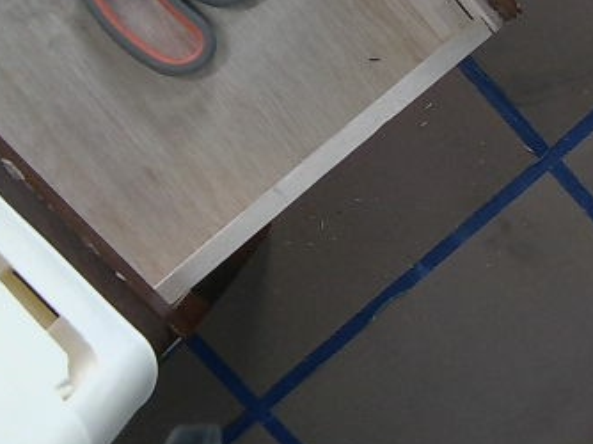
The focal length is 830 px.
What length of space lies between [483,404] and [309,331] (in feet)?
0.39

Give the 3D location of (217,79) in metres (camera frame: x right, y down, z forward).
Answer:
(-0.036, -0.065, 0.379)

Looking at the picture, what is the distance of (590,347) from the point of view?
1.664 feet

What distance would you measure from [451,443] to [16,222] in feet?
1.09

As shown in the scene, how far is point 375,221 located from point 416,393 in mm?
112

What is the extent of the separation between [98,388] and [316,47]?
0.18 metres

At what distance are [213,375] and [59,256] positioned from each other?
25.5 centimetres

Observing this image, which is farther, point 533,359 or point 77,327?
point 533,359

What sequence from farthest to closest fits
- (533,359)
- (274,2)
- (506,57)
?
(533,359)
(506,57)
(274,2)

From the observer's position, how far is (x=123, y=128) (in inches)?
15.10

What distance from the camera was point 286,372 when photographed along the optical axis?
1.744 ft

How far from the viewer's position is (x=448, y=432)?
0.53 m

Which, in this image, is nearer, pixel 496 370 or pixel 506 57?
pixel 506 57

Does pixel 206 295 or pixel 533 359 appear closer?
pixel 206 295

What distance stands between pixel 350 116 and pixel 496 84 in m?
0.15

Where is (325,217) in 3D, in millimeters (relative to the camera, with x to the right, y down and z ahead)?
(18, -3, 511)

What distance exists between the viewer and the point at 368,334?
0.52 meters

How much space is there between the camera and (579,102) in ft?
1.57

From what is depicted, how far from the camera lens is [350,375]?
1.731ft

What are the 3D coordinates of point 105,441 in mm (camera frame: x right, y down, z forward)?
(-58, 68, 275)

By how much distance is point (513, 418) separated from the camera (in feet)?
1.71

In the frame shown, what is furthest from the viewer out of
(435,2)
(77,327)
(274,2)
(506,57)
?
(506,57)

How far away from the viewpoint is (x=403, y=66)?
14.72 inches
